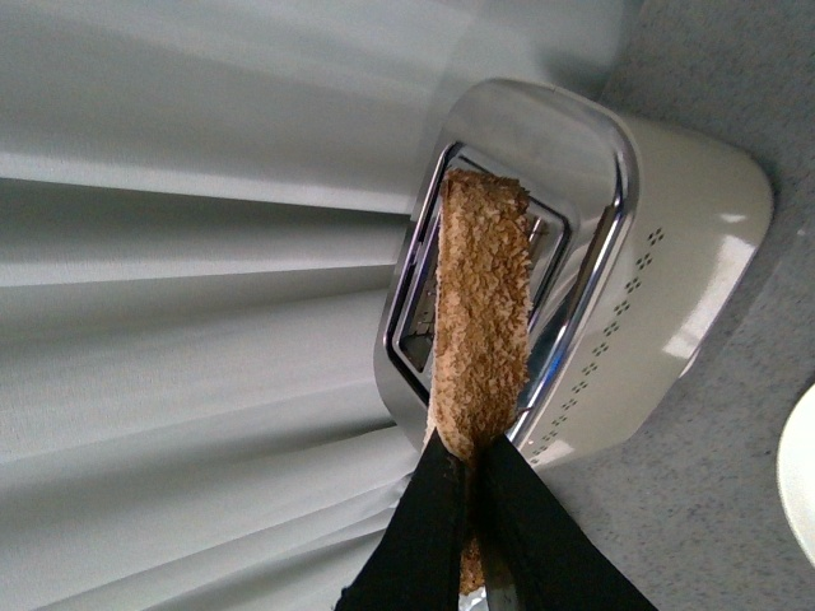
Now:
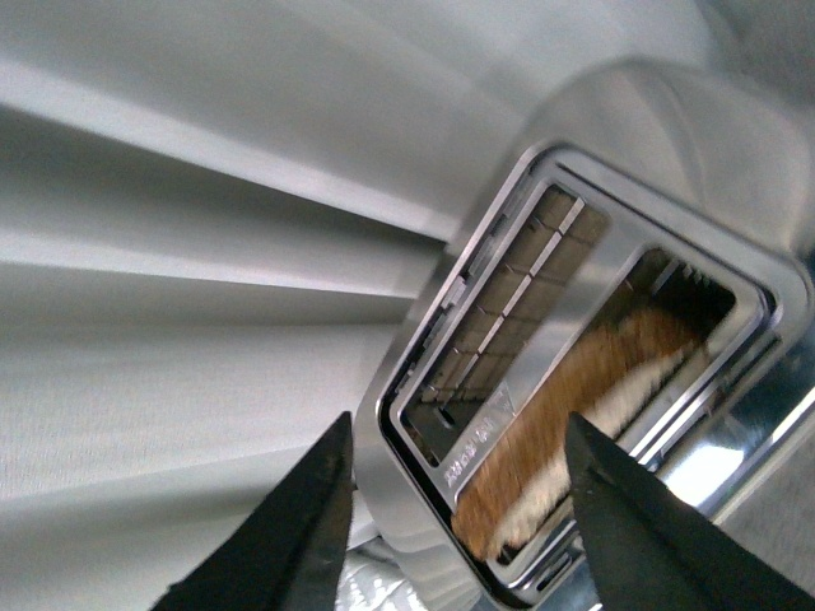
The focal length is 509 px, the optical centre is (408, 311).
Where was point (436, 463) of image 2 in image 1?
[422, 370]
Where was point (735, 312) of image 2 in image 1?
[548, 235]
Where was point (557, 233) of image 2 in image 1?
hidden
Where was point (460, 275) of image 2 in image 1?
[418, 240]
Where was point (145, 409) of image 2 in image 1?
[235, 361]
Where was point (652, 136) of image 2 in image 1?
[501, 132]
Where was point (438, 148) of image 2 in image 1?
[405, 150]
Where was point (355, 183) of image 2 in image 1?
[345, 190]
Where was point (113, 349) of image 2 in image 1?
[210, 325]
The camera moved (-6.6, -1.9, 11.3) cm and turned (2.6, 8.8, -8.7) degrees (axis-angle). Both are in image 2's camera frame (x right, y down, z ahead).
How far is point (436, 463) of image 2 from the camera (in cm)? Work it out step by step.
In image 1: (422, 370)
Lens distortion: small
Corrected for the turn = (422, 370) rotated by (-2.6, -8.8, 8.7) degrees = (333, 390)
Disparity in x = 333 - 436 = -103 px
Pixels from centre = 333 - 408 = -75 px
Depth = (focal length · move right - pixels from centre · move ahead) / disparity = (509 · (-6.6) - (-75) · 11.3) / (-103) = (-3359.4 - (-847.5)) / (-103) = -2511.9 / (-103) = 24.4 cm
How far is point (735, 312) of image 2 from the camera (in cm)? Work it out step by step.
In image 1: (548, 235)
Lens distortion: small
Corrected for the turn = (548, 235) rotated by (-2.6, -8.8, 8.7) degrees = (474, 276)
Disparity in x = 474 - 735 = -261 px
Pixels from centre = 474 - 408 = 66 px
Depth = (focal length · move right - pixels from centre · move ahead) / disparity = (509 · (-6.6) - 66 · 11.3) / (-261) = (-3359.4 - 745.8) / (-261) = -4105.2 / (-261) = 15.7 cm
